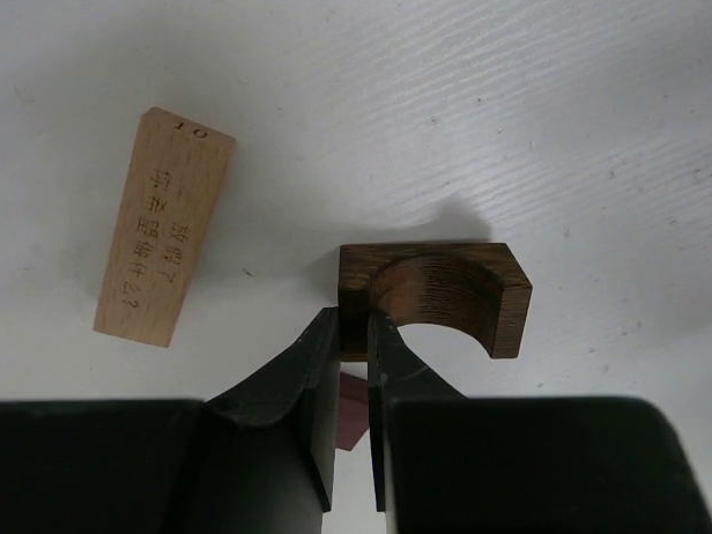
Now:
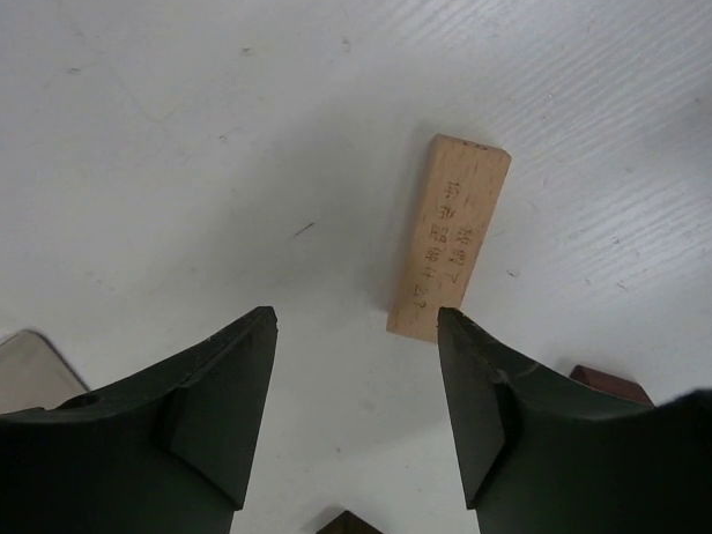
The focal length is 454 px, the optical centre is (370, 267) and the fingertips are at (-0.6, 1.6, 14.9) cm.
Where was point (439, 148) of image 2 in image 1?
[143, 129]
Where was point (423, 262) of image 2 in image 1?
[131, 257]
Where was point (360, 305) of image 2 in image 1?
[64, 294]
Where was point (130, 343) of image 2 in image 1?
out of view
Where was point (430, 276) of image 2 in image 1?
[141, 274]
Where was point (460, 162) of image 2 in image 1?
[169, 149]
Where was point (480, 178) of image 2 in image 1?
[194, 170]
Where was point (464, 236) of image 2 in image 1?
[179, 233]
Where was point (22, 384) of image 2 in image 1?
out of view
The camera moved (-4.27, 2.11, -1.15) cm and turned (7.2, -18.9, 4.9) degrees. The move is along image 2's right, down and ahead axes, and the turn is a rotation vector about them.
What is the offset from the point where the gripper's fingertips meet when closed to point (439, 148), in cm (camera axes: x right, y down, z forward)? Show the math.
Same point in image 1: (143, 129)
Lens distortion: small
Without the rotation = (143, 129) rotated by (-7.2, 18.9, -4.9) degrees = (305, 211)
Shift in x = 305 − 439 = -134 px
Pixels from centre = 305 − 370 = -65 px
Depth = (focal length × move right − pixels from centre × move ahead) / shift = (454 × (-4.27) − (-65) × (-1.15)) / (-134) = (-1938.58 − 74.75) / (-134) = -2013.33 / (-134) = 15.0 cm
Right of the camera = (x − centre x) × depth / focal length = (439 − 370) × 15.0 / 454 = 2.3 cm
Down from the camera = (y − centre y) × depth / focal length = (148 − 267) × 15.0 / 454 = -3.9 cm
From the fingertips = (right, down, depth) − fingertips = (2.3, -3.9, 15.0) − (-0.6, 1.6, 14.9) = (2.9, -5.5, 0.1) cm
Between the fingers? no
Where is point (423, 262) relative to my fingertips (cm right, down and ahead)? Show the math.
Same point in image 1: (131, 257)
Lens distortion: small
Without the rotation = (131, 257) rotated by (-7.2, 18.9, -4.9) degrees = (301, 325)
Shift in x = 301 − 423 = -122 px
Pixels from centre = 301 − 370 = -69 px
Depth = (focal length × move right − pixels from centre × move ahead) / shift = (454 × (-4.27) − (-69) × (-1.15)) / (-122) = (-1938.58 − 79.35) / (-122) = -2017.93 / (-122) = 16.5 cm
Right of the camera = (x − centre x) × depth / focal length = (423 − 370) × 16.5 / 454 = 1.9 cm
Down from the camera = (y − centre y) × depth / focal length = (262 − 267) × 16.5 / 454 = -0.2 cm
From the fingertips = (right, down, depth) − fingertips = (1.9, -0.2, 16.5) − (-0.6, 1.6, 14.9) = (2.5, -1.8, 1.6) cm
Between the fingers? no
